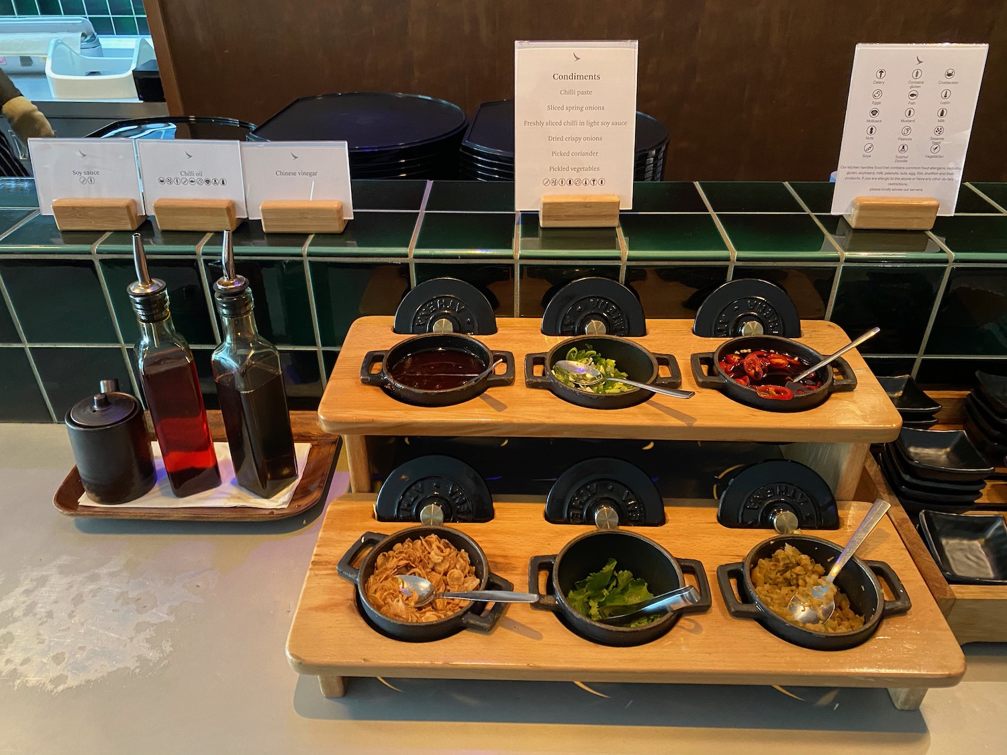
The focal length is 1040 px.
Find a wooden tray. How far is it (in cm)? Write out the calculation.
Location: (584, 660)
Edge pixels: (297, 605), (952, 635)
Size in the image = √((952 − 297)² + (635 − 605)²) = 656 px
Actual size ≈ 50.5 cm
Depth = focal length × actual size ÷ size in the image = 1040 × 50.5 ÷ 656 = 80.1 cm
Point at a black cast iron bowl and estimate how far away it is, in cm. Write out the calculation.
Location: (846, 581)
Edge pixels: (717, 581), (910, 603)
Size in the image = √((910 − 717)² + (603 − 581)²) = 194 px
Actual size ≈ 15.5 cm
Depth = focal length × actual size ÷ size in the image = 1040 × 15.5 ÷ 194 = 83.1 cm
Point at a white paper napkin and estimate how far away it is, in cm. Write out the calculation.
Location: (211, 495)
Edge pixels: (78, 501), (303, 473)
Size in the image = √((303 − 78)² + (501 − 473)²) = 227 px
Actual size ≈ 21.8 cm
Depth = focal length × actual size ÷ size in the image = 1040 × 21.8 ÷ 227 = 99.9 cm
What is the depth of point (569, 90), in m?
0.96
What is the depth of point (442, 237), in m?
1.03
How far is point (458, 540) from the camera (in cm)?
86.4
